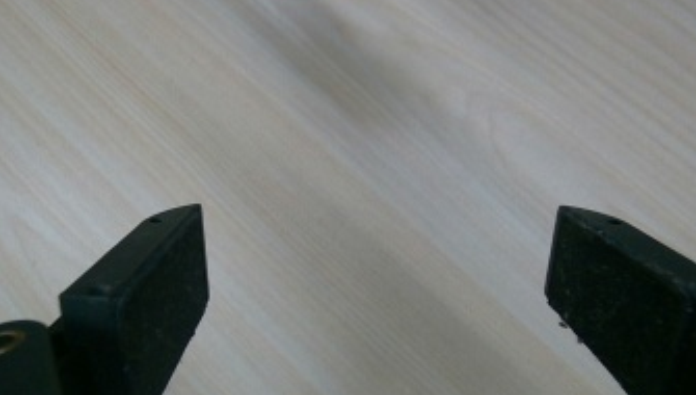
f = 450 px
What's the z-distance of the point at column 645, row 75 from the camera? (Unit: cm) I'd estimate 22.7 centimetres.
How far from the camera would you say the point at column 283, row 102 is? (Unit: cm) I'd estimate 22.1 centimetres.
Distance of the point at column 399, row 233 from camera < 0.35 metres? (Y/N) Y
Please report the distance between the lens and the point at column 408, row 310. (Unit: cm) The depth is 20.0 centimetres.
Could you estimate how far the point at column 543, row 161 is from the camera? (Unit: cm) Around 21.6 centimetres.
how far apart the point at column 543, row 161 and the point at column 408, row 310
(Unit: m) Looks like 0.096 metres.
